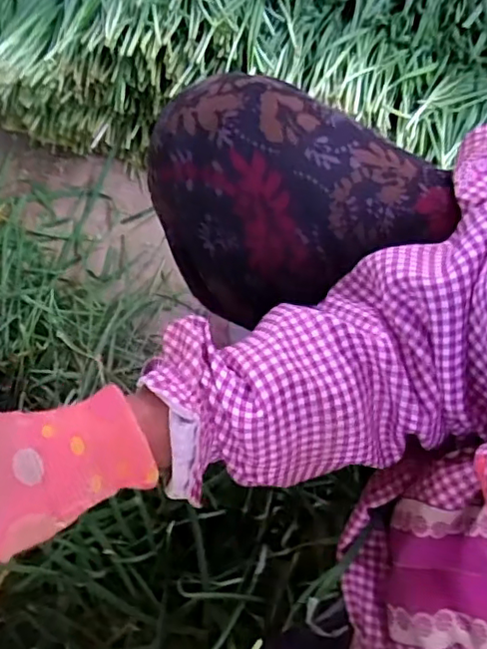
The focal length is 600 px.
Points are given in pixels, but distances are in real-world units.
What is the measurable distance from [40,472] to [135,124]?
574 millimetres

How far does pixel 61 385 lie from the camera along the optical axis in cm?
64.3

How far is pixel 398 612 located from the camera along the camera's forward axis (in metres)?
0.353

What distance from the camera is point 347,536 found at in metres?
0.384

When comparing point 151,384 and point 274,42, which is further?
point 274,42

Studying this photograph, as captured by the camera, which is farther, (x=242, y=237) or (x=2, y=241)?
(x=2, y=241)

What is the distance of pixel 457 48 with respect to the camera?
742mm

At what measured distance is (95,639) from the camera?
0.608 metres

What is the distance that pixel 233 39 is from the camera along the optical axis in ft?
2.139

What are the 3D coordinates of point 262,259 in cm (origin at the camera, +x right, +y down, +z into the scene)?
(1.1, -4.0, 36.5)

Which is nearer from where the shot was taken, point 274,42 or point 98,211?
point 274,42

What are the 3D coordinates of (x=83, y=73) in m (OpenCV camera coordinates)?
(-0.188, -0.295, 0.674)

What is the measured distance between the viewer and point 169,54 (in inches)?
25.49

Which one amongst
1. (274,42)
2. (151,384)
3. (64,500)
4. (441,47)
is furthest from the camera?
(441,47)

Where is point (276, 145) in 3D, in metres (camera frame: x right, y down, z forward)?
(0.018, -0.103, 0.336)

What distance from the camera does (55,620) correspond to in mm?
607

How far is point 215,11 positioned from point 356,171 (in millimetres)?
417

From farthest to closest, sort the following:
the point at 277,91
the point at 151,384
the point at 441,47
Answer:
the point at 441,47 → the point at 277,91 → the point at 151,384

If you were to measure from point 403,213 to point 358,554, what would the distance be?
21.3cm

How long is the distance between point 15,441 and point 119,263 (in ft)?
1.703

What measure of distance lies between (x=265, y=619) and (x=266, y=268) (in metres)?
0.432

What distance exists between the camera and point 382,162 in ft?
1.179

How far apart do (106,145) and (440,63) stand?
0.432 meters
